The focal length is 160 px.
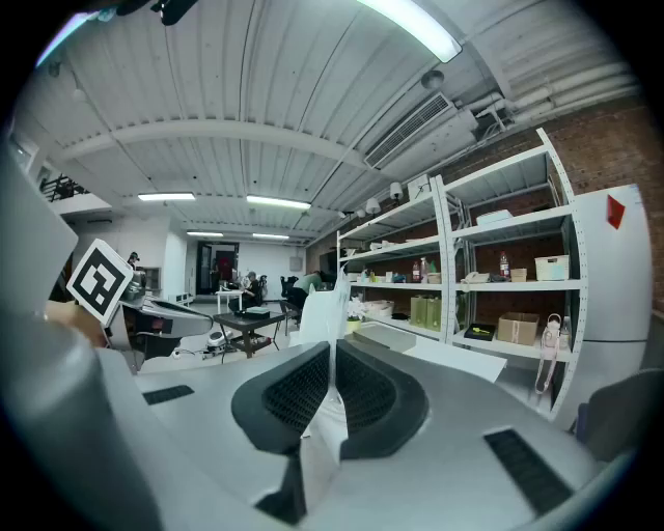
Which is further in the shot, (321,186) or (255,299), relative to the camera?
(255,299)

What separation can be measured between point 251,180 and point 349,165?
1.81 metres

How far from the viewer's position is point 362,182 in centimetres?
273.1

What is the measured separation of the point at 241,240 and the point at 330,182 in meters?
4.62

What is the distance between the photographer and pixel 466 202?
1310 millimetres

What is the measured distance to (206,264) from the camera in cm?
531.5

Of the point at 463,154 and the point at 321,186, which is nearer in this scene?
the point at 463,154

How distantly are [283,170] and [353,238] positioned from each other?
1.71 meters

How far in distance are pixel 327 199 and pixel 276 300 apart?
14.282 ft

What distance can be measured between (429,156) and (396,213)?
2.931 feet

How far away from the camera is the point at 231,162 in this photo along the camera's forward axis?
199.7 centimetres

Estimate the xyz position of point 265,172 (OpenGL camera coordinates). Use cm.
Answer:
(-117.7, 161.1, -237.4)

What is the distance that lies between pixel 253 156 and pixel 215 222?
3595mm

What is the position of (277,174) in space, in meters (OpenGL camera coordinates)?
(-0.977, 1.600, -2.464)

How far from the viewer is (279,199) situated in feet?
8.65

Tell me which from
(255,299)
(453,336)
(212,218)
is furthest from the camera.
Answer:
(212,218)

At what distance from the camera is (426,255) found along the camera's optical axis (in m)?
1.91

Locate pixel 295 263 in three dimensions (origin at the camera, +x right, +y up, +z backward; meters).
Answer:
(-1.518, 0.051, -6.208)

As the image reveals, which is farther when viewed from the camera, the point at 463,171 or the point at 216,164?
the point at 216,164

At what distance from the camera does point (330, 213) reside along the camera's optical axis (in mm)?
4111

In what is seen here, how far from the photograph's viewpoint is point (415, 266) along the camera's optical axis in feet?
4.83

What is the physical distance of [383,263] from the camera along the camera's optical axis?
266.8 cm

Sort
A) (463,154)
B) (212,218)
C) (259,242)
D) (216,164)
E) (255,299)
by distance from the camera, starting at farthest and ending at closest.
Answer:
(259,242), (212,218), (255,299), (216,164), (463,154)
